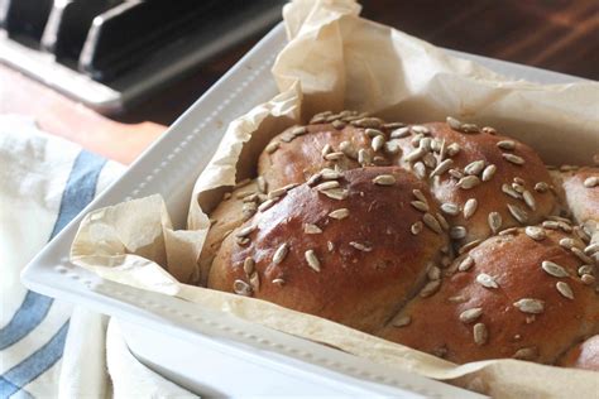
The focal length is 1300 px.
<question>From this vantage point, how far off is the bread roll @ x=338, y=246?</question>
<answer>48.8 cm.</answer>
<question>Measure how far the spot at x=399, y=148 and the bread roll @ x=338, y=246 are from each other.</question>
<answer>7.9 cm.</answer>
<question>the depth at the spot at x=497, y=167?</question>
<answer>53.0 cm.</answer>
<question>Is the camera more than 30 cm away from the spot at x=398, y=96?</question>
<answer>Yep.</answer>
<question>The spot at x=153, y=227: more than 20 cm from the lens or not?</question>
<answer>Yep.</answer>
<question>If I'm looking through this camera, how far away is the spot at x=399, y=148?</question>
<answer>55.1 cm.</answer>
